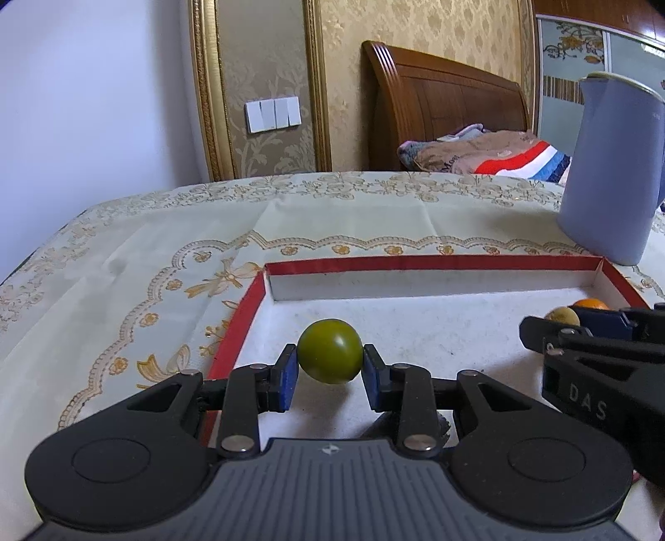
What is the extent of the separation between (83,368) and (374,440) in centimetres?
25.1

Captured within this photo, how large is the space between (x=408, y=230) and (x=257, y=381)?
282mm

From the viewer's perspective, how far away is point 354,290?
0.240 metres

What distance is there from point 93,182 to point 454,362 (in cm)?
87.8

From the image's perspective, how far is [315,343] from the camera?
0.469 feet

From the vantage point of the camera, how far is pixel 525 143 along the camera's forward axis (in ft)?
4.304

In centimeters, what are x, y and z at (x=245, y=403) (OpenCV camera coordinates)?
(-2.3, 3.4, 7.8)

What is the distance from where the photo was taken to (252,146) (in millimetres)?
817

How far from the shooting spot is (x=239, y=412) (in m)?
0.072

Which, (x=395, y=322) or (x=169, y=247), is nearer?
(x=395, y=322)

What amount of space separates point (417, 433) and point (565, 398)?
73mm

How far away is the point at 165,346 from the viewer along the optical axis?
21.3 cm

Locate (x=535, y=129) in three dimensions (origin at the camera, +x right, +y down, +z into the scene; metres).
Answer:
(2.271, -1.616, 2.587)

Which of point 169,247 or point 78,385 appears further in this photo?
point 169,247

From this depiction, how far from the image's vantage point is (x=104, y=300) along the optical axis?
0.262 meters

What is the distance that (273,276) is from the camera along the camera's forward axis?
9.18 inches

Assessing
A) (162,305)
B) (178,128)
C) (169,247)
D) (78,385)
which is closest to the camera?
(78,385)

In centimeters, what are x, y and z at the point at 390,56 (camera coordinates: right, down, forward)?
(23.3, -84.0, 95.9)

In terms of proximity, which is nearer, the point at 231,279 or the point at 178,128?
the point at 231,279

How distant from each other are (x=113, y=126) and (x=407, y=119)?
3.264 feet

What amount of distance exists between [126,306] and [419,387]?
27.9cm

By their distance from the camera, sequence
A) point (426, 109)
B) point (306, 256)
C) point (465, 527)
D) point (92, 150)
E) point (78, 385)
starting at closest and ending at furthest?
point (465, 527) < point (78, 385) < point (306, 256) < point (92, 150) < point (426, 109)

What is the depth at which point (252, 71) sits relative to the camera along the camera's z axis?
0.708 m
